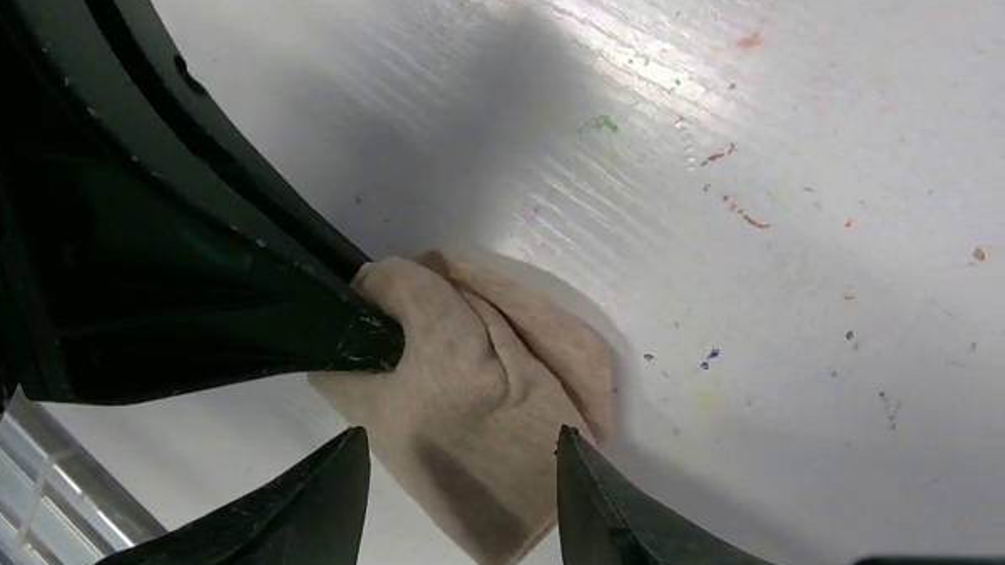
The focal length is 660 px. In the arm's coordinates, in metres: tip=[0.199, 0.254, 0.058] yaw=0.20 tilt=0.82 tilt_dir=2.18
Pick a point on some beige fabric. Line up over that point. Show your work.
Beige fabric: at (500, 368)
Spot straight below the gripper: (491, 429)
Gap right in the image: about 0.001 m
Gap up in the image: about 0.015 m
Image right, in the arm's axes = (cos(yaw), sin(yaw)) = (cos(0.20), sin(0.20)) = (0.980, 0.199)
Image up, in the arm's axes = (-sin(yaw), cos(yaw)) = (-0.199, 0.980)
Move = gap right * image right + gap up * image up = 0.001 * (0.980, 0.199) + 0.015 * (-0.199, 0.980) = (-0.002, 0.015) m
New position = tip + move = (0.199, 0.254) + (-0.002, 0.015) = (0.197, 0.269) m
Distance to move = sqrt((-0.002)^2 + 0.015^2) = 0.015 m
Lined up already (within 0.02 m)? 0.015 < 0.02, so yes
